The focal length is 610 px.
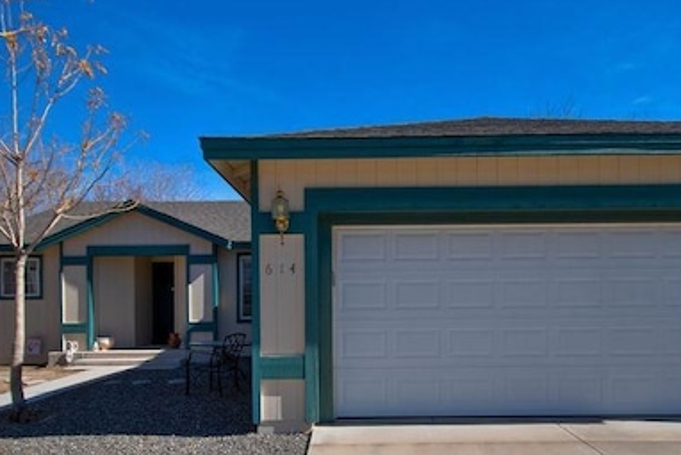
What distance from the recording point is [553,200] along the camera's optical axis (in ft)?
20.7

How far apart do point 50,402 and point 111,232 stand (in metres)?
6.13

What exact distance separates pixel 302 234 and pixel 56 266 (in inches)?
389

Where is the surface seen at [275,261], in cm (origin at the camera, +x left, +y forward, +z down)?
(68, 631, 36)

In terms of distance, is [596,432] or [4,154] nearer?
[596,432]

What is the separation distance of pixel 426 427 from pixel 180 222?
30.2 feet

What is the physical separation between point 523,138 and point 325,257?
7.68ft

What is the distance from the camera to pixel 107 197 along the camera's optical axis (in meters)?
20.6

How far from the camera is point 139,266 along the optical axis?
49.1ft

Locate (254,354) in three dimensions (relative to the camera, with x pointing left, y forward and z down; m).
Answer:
(0.90, 6.26, 1.32)

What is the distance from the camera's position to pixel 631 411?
6475 mm

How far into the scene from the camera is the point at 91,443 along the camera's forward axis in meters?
6.12

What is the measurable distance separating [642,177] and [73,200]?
6.76 m

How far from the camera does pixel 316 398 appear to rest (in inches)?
246

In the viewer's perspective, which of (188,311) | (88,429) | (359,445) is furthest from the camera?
(188,311)

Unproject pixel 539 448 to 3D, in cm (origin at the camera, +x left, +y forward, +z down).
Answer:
(-180, 541, 201)

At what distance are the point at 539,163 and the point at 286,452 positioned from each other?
3.85m

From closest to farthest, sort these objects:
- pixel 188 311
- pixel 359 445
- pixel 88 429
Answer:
pixel 359 445, pixel 88 429, pixel 188 311

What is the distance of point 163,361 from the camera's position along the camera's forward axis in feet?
42.6

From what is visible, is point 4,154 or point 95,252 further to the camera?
point 95,252

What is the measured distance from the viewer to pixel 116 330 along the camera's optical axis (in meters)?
14.4

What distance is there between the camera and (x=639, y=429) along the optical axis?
6.05 metres

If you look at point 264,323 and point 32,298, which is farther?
point 32,298
